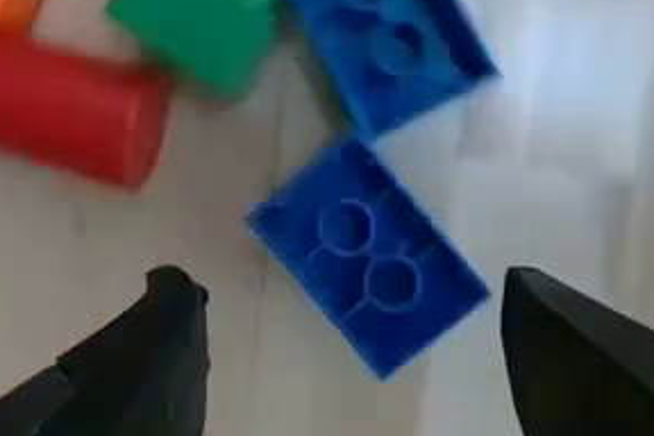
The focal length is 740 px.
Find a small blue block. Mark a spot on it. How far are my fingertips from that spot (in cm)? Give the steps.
Where the fingertips would meet: pixel (354, 309), depth ~ 10.9 cm
Small blue block: pixel (364, 253), depth ~ 16.4 cm
Ahead = object depth - fingertip depth = 16.4 - 10.9 = 5.5 cm
Right of the fingertips ~ 0.8 cm
Down from the fingertips ~ -0.3 cm
Total distance = sqrt(ahead**2 + right**2 + down**2) = sqrt(5.5**2 + 0.8**2 + (-0.3)**2) = 5.6 cm
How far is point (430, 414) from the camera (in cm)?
18.7
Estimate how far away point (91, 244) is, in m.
0.193
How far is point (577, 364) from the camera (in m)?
0.081
